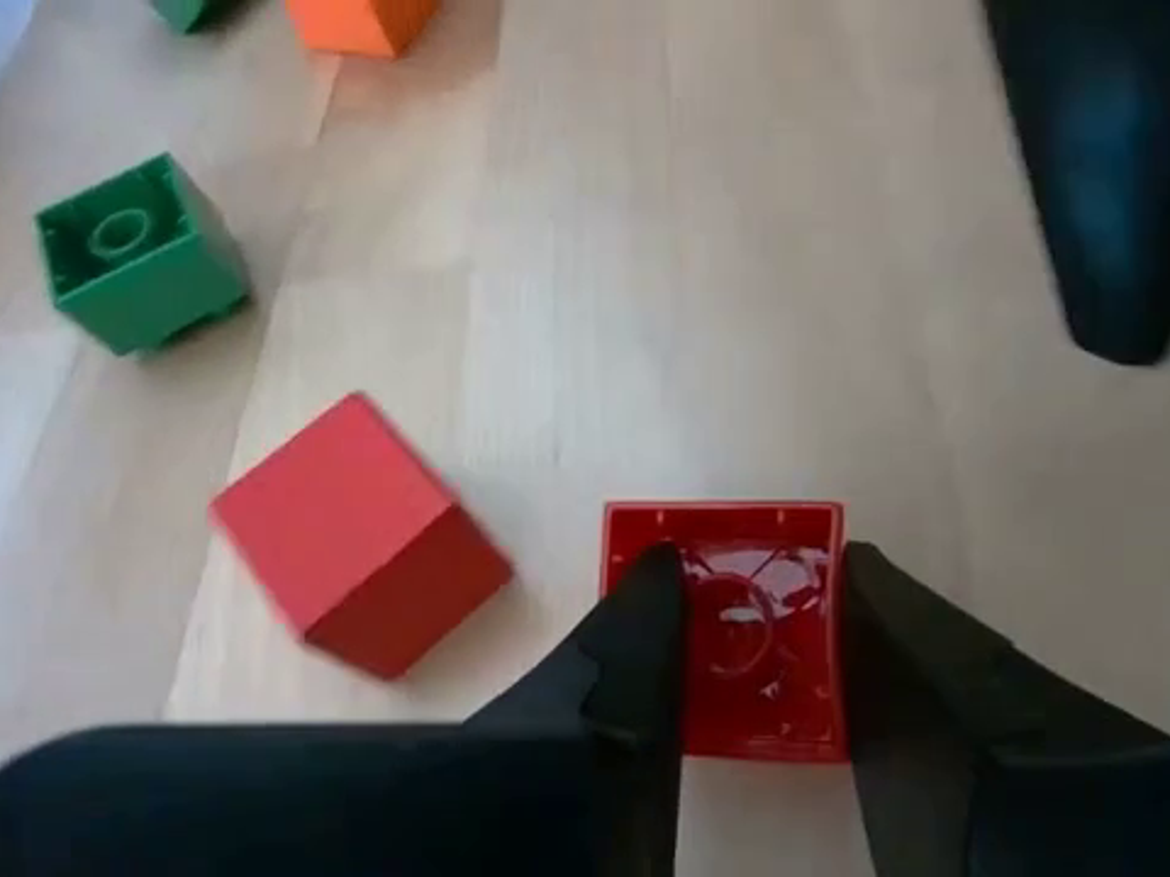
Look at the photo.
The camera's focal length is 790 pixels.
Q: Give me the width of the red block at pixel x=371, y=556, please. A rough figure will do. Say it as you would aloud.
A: Three centimetres.
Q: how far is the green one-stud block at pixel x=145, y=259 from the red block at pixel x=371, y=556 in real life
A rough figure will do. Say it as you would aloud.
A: Ten centimetres.
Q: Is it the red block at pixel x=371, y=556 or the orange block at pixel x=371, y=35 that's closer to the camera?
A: The red block.
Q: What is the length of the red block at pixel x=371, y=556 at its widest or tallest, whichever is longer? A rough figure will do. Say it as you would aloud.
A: Four centimetres.
